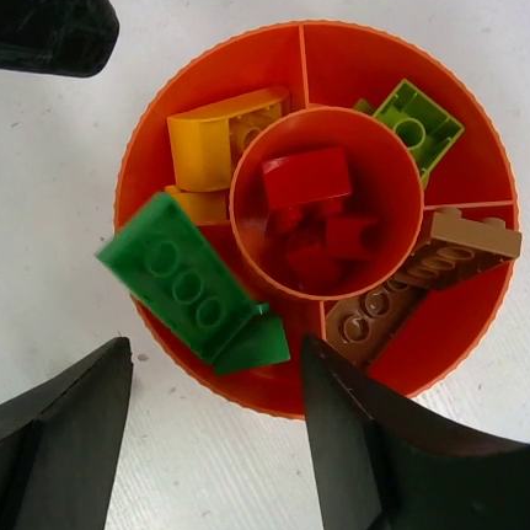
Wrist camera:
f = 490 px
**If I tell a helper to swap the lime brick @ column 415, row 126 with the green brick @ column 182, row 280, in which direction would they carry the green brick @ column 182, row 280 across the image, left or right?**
right

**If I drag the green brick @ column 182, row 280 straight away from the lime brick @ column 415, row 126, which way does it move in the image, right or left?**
left

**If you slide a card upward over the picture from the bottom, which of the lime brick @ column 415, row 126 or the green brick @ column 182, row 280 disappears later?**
the lime brick

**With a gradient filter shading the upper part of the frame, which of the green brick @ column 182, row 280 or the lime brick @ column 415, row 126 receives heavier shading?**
the lime brick

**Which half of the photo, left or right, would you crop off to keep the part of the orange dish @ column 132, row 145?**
right

